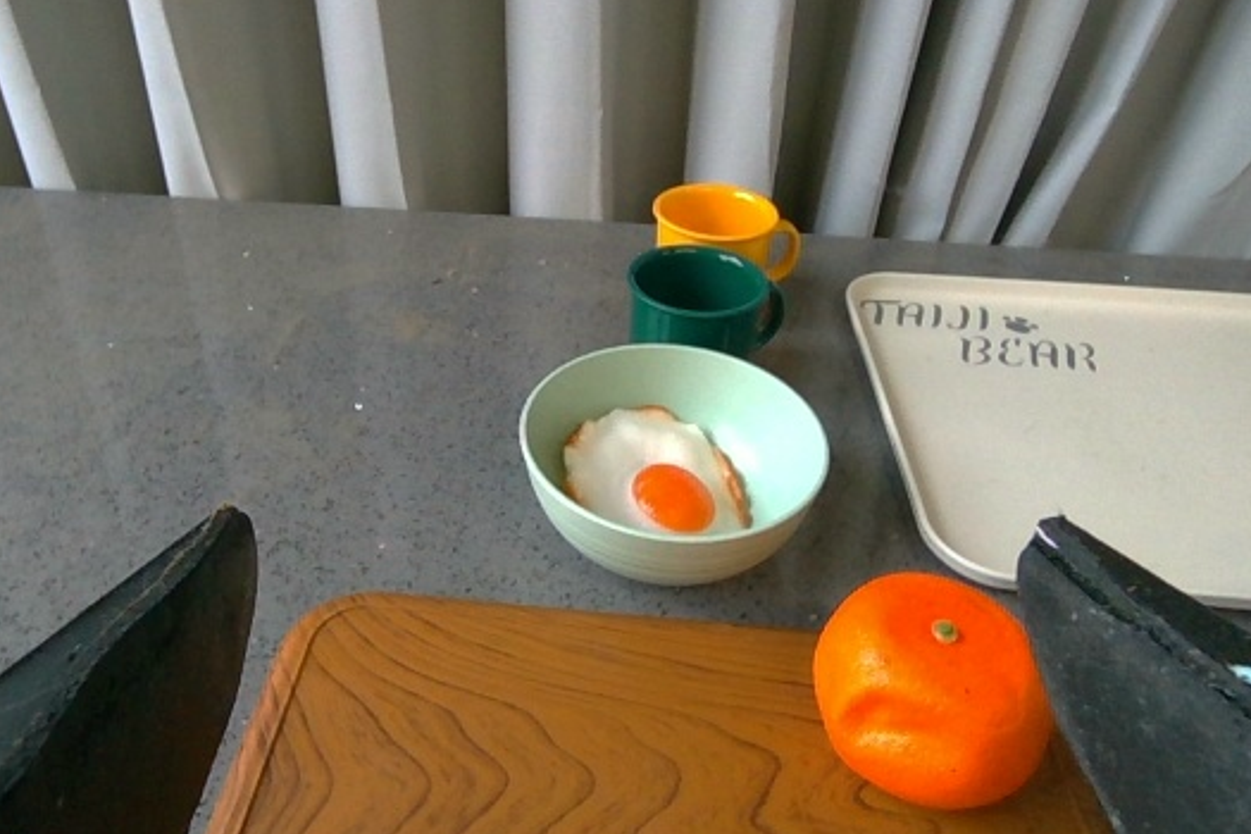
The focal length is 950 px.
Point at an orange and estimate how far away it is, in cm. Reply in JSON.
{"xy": [930, 687], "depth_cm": 28.7}
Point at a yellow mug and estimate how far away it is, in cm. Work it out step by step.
Pixel: (718, 215)
Edges: (657, 202), (800, 247)
Apparent span = √((800 - 657)² + (247 - 202)²) = 150 px
Real span ≈ 9.7 cm
Depth = focal length · real span / apparent span = 950 · 9.7 / 150 = 61.4 cm
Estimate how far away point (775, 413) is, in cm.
43.9
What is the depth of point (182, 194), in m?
0.733
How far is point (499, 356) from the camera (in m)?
0.555
